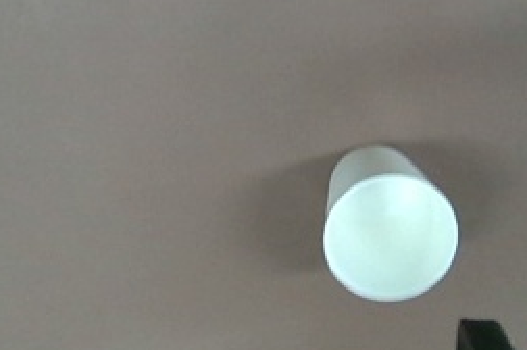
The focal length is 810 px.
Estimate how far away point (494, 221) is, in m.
0.547
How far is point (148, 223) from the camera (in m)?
0.549
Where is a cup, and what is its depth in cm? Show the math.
Position in the image: (390, 234)
Endpoints: (334, 276), (428, 181)
Size in pixels = sqrt((428 - 334)^2 + (276 - 181)^2) = 134 px
True size: about 7.7 cm
Depth = focal length * true size / size in pixels = 810 * 7.7 / 134 = 46.5 cm
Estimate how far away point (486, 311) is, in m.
0.562
